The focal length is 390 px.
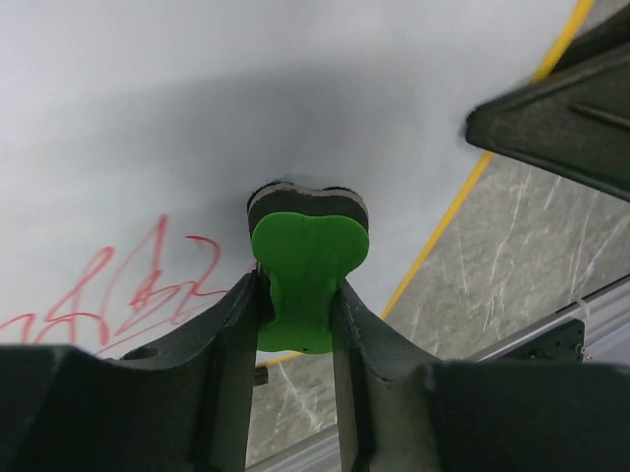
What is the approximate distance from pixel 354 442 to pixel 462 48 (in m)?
0.12

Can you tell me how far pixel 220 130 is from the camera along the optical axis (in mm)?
124

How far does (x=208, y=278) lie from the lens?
17.2cm

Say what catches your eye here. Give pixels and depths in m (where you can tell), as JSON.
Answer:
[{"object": "green eraser", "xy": [305, 260], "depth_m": 0.118}, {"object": "scribble", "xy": [128, 296]}]

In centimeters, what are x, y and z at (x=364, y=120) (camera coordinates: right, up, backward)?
(1.9, 4.4, -14.3)

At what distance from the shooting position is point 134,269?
5.95 inches

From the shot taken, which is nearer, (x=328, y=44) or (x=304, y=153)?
(x=328, y=44)

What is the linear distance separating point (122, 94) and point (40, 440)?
0.318ft

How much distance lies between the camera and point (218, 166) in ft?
0.44

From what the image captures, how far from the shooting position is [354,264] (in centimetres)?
12.0

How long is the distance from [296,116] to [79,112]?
65 mm

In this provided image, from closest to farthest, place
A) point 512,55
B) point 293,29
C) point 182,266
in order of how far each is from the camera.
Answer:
point 293,29
point 512,55
point 182,266

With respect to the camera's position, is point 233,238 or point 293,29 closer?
point 293,29

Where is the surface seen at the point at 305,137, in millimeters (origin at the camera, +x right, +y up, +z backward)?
(-3, 37, -139)

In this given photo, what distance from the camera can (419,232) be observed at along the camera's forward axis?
0.20m

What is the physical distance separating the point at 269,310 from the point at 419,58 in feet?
0.33

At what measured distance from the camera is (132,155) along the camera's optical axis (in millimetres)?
118

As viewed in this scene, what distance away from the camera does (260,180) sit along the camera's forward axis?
0.14m
